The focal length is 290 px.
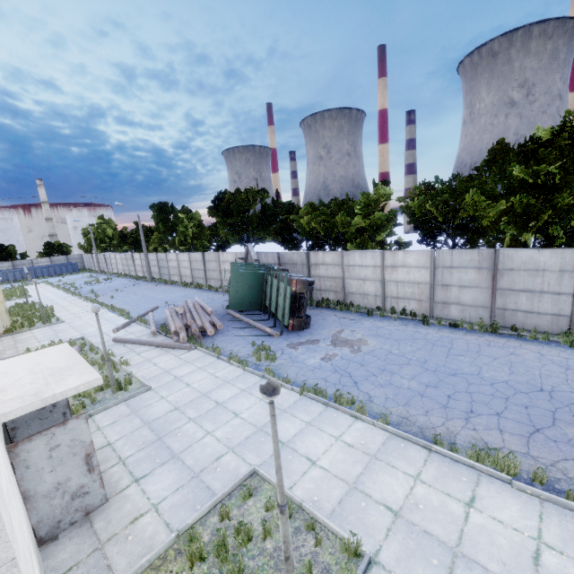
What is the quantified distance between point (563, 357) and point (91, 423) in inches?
654

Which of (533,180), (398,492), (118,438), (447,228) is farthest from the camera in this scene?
(447,228)

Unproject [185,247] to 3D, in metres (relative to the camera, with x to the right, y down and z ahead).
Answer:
(-12.51, -4.91, 35.28)

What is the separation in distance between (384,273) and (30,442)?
644 inches

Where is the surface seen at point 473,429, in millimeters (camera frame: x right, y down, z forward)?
(4866, 3717, 7504)

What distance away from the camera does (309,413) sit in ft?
28.6

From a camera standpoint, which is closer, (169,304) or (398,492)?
(398,492)

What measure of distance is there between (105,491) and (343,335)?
10851 millimetres

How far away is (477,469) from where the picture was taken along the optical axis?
6.29m

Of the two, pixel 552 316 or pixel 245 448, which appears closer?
pixel 245 448

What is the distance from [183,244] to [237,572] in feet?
113

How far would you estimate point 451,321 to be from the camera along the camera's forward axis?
49.5ft

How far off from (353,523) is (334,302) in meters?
15.2

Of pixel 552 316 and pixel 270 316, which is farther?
pixel 270 316

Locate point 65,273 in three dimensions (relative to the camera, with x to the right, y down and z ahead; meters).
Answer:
(-44.94, -2.83, 58.34)

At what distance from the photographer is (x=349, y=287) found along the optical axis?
62.5 feet

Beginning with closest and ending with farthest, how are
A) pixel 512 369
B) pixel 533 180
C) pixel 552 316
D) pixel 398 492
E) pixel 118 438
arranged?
pixel 398 492 < pixel 118 438 < pixel 512 369 < pixel 552 316 < pixel 533 180

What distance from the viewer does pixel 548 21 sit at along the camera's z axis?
61.0 m

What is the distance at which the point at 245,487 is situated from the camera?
600 centimetres

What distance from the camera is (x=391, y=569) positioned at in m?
4.65

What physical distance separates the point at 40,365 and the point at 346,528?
718cm

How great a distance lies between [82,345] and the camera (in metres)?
15.8

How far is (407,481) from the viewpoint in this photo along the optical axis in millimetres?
6191
